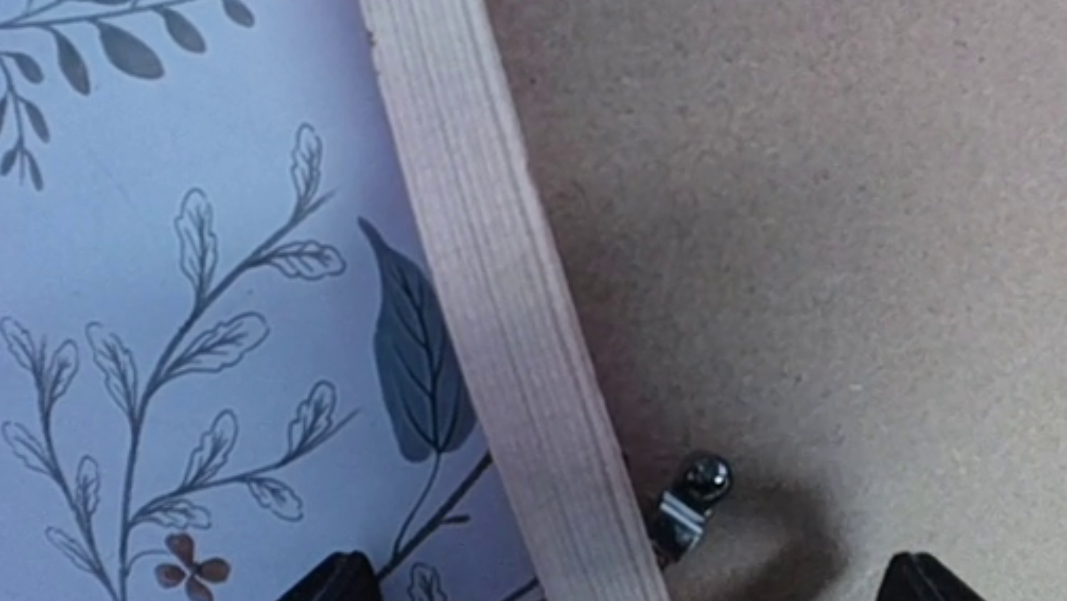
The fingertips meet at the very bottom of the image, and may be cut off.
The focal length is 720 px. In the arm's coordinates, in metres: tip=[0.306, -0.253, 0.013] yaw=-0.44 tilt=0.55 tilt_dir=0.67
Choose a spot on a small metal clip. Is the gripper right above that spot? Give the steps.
Small metal clip: pixel (679, 519)
Where the gripper would land: (630, 598)
Gap right in the image ≈ 0.007 m
Gap up in the image ≈ 0.010 m
Image right, in the arm's axes = (cos(yaw), sin(yaw)) = (cos(-0.44), sin(-0.44)) = (0.905, -0.426)
Image up, in the arm's axes = (-sin(yaw), cos(yaw)) = (0.426, 0.905)
Move = gap right × image right + gap up × image up = 0.007 × (0.905, -0.426) + 0.010 × (0.426, 0.905) = (0.011, 0.006) m
Goal = tip + move = (0.306, -0.253) + (0.011, 0.006) = (0.317, -0.247) m
Distance to move = √(0.011² + 0.006²) = 0.013 m
Lined up (within 0.02 m)? 0.013 < 0.02, so yes
